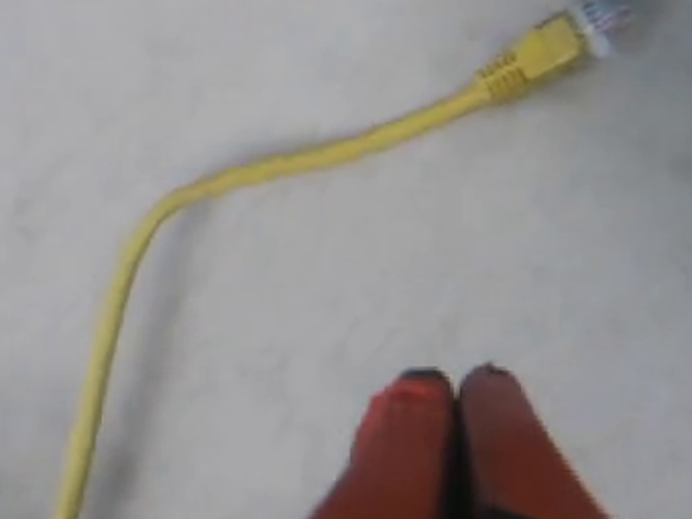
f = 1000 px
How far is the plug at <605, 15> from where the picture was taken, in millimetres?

about 222 millimetres

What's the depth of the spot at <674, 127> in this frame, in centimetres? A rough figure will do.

about 24 centimetres

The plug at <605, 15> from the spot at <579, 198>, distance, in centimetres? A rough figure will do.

about 4 centimetres

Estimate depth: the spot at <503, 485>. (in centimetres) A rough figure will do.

about 9 centimetres

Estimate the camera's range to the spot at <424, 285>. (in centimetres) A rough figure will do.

about 24 centimetres

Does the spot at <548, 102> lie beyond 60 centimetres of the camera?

no

